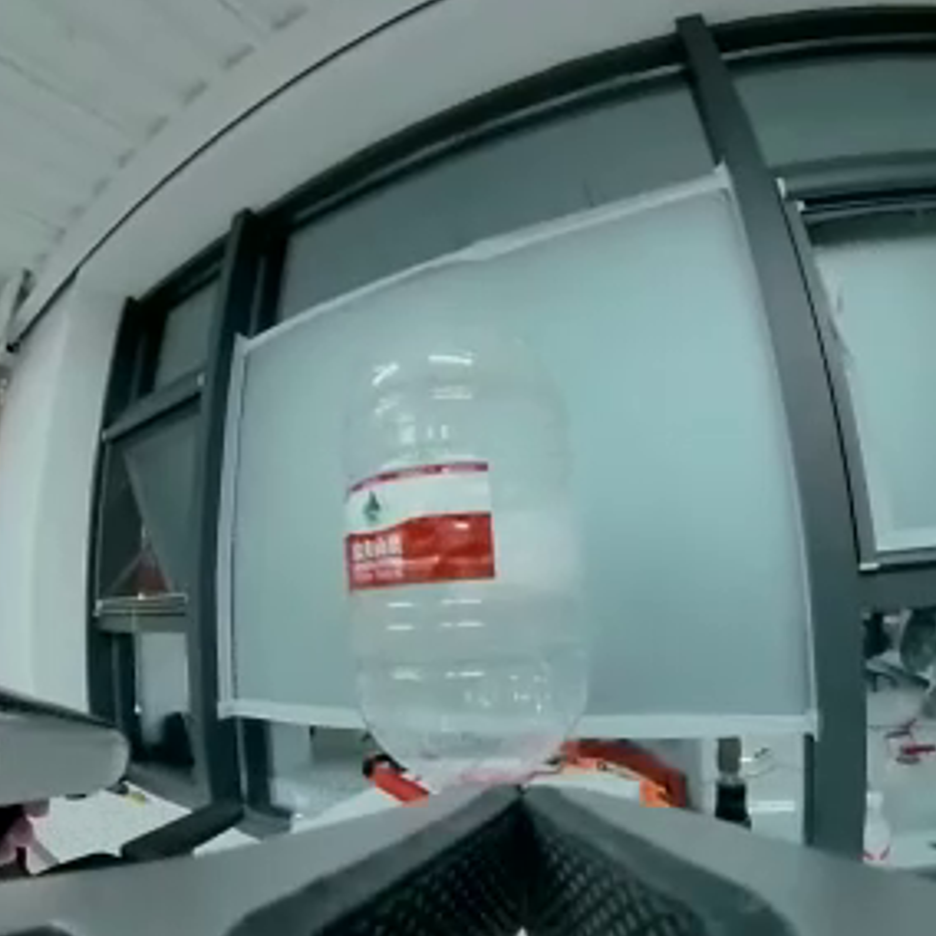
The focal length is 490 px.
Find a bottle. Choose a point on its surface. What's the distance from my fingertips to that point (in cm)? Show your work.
Where the fingertips would meet: at (505, 767), depth ≈ 10.7 cm
Bottle: at (463, 591), depth ≈ 39.9 cm
Ahead = object depth - fingertip depth = 39.9 - 10.7 = 29.2 cm
Right of the fingertips ≈ -5.2 cm
Down from the fingertips ≈ -0.6 cm
Straight-line distance = sqrt(ahead^2 + right^2 + down^2) = sqrt(29.2^2 + (-5.2)^2 + (-0.6)^2) = 29.7 cm
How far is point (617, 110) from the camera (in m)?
1.169
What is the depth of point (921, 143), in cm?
84.6
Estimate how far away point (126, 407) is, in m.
1.818
